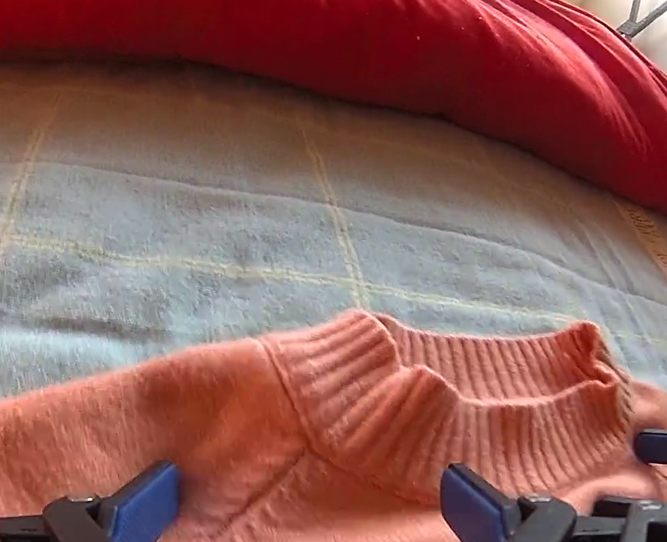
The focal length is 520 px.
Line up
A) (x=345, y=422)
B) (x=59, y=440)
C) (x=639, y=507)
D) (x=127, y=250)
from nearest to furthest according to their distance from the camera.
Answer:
(x=639, y=507)
(x=59, y=440)
(x=345, y=422)
(x=127, y=250)

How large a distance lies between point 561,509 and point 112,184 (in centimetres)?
22.5

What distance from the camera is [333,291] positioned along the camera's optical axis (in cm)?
22.9

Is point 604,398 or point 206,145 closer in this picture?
point 604,398

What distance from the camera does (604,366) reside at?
0.765 feet

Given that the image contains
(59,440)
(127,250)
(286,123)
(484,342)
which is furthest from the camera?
(286,123)

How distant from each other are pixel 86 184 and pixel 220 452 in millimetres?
149

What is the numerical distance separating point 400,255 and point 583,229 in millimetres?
224

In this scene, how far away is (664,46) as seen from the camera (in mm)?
1703

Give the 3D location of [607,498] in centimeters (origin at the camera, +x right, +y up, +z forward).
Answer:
(11.9, -9.2, 18.3)

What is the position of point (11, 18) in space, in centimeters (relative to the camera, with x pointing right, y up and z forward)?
(-19.1, 16.4, 24.4)

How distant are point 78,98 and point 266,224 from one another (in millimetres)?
148

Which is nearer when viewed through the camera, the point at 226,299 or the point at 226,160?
the point at 226,299

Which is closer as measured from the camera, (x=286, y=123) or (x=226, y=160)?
(x=226, y=160)

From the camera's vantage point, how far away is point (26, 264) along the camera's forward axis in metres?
0.180

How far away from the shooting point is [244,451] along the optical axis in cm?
14.8

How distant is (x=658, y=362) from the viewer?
1.032 feet

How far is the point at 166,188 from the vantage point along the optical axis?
0.241 meters

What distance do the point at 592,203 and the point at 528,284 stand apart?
23.0cm

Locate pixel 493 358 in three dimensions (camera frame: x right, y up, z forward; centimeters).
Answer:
(7.3, -3.8, 22.4)

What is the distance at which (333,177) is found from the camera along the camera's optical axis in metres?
0.297

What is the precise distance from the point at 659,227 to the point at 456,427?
20.43 inches

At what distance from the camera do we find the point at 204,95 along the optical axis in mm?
316
